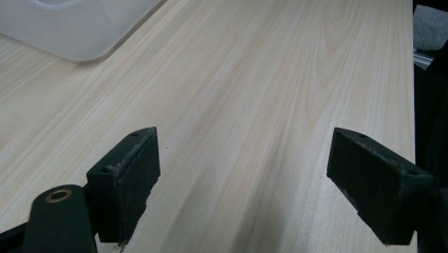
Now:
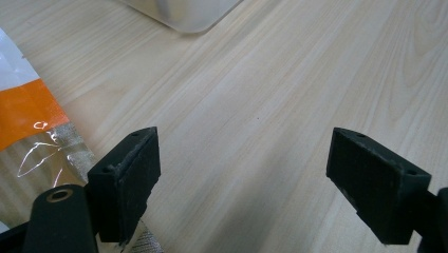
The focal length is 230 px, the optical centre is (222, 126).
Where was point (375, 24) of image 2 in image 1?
[288, 26]
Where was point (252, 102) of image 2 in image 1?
[160, 130]
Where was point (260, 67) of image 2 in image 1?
[169, 89]
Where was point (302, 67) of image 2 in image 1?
[215, 82]
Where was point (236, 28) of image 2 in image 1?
[142, 48]
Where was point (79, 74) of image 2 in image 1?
out of view
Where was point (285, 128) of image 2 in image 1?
[198, 153]
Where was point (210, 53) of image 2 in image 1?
[113, 80]
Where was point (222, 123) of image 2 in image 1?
hidden
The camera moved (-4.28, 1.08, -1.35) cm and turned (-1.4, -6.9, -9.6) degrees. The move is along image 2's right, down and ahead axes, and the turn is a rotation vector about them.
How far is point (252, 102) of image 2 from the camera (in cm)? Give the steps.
Same point in image 1: (160, 130)
Lens distortion: small
Without the rotation = (160, 130) rotated by (1.4, 6.9, 9.6) degrees = (189, 117)
Shift in x = 189 - 252 = -63 px
Pixels from centre = 189 - 222 = -33 px
Depth = (focal length * move right - pixels from centre * move ahead) / shift = (230 * (-4.28) - (-33) * (-1.35)) / (-63) = (-984.4 - 44.55) / (-63) = -1028.95 / (-63) = 16.3 cm
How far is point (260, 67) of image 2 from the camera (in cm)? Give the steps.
Same point in image 1: (169, 89)
Lens distortion: small
Without the rotation = (169, 89) rotated by (1.4, 6.9, 9.6) degrees = (204, 78)
Shift in x = 204 - 260 = -56 px
Pixels from centre = 204 - 222 = -18 px
Depth = (focal length * move right - pixels from centre * move ahead) / shift = (230 * (-4.28) - (-18) * (-1.35)) / (-56) = (-984.4 - 24.3) / (-56) = -1008.7 / (-56) = 18.0 cm
